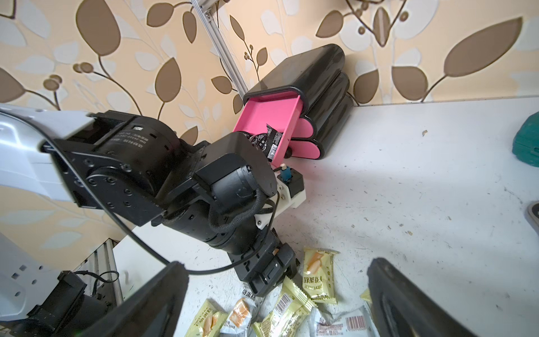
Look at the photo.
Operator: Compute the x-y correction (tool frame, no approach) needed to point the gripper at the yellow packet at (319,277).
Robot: Right: 2.5 inches / down: 6.4 inches
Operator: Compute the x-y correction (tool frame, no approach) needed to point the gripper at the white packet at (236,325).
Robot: Left: 2.0 inches / down: 8.4 inches
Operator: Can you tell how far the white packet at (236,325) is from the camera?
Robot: 10.2 inches
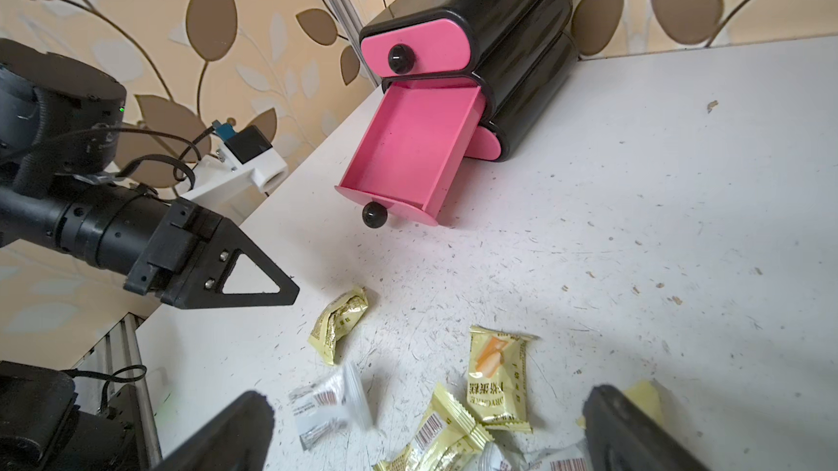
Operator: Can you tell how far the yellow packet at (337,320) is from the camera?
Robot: 13.9 inches
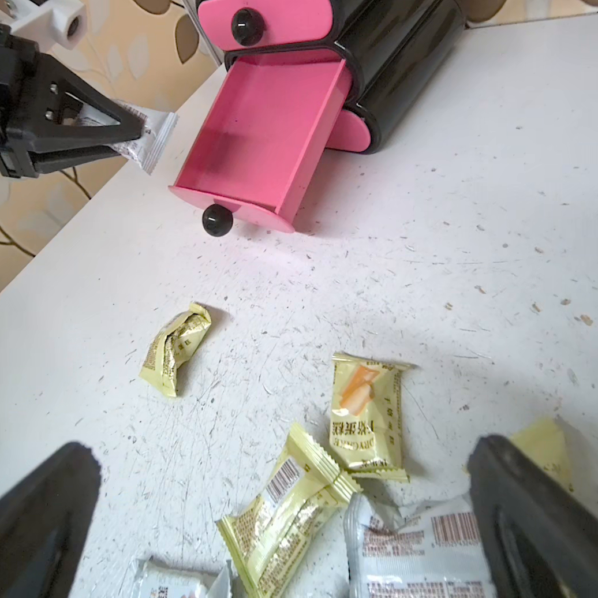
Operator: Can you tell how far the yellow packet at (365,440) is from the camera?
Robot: 9.1 inches
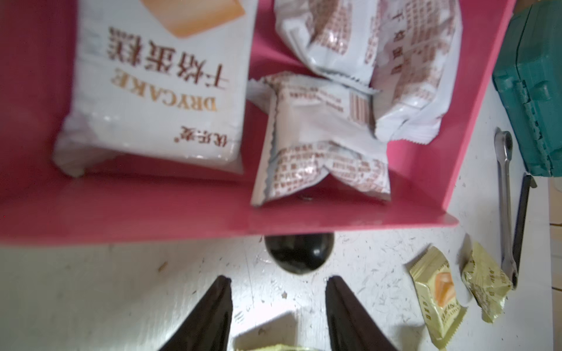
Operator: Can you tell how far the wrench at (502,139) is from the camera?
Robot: 12.1 inches
